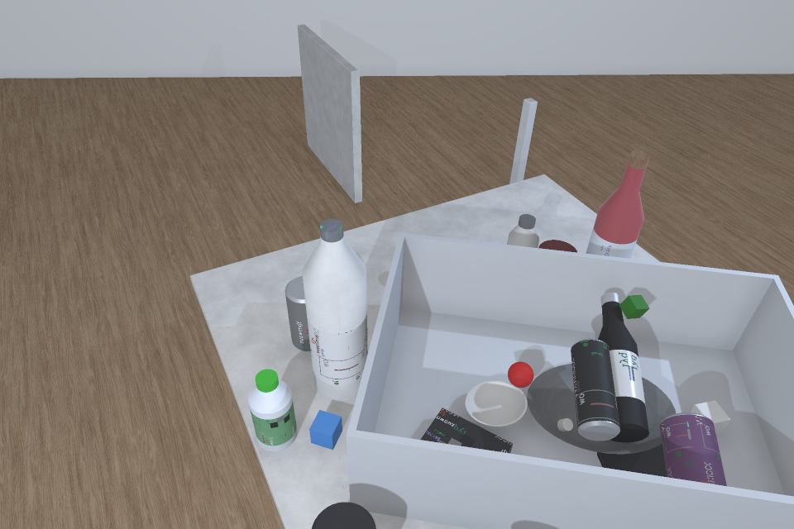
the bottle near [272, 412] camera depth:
804 mm
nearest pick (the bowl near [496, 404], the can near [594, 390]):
the can
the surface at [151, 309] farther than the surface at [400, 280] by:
1043 mm
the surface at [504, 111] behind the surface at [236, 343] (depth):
2263 mm
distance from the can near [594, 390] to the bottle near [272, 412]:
433 mm
